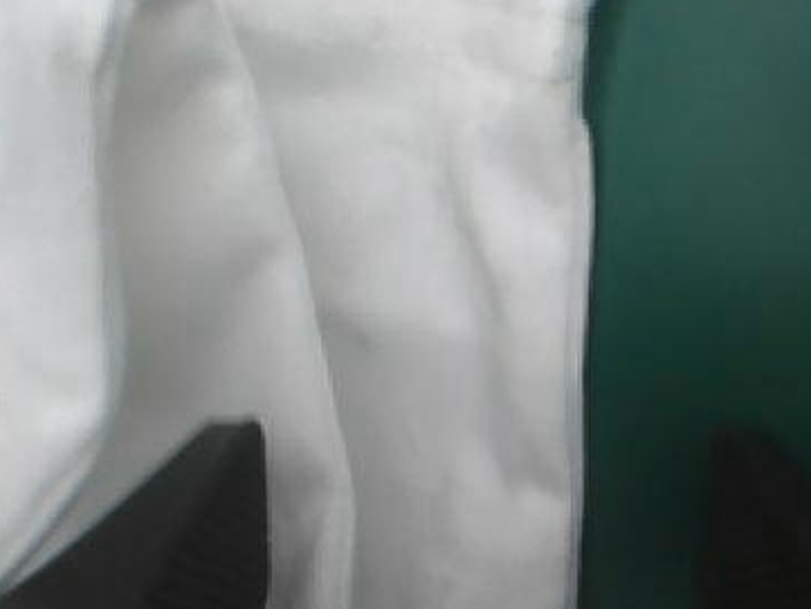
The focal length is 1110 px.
Operator: Shift needed to aim at the white cloth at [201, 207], excluding any forward motion in inches? Answer in JSON. Use signs: + is left and up.
Robot: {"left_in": 1.3, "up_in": 1.2}
Operator: What is the depth gap between the gripper fingertips and the white cloth, along the approach direction only in inches? Answer in JSON.
Robot: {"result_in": 0.6}
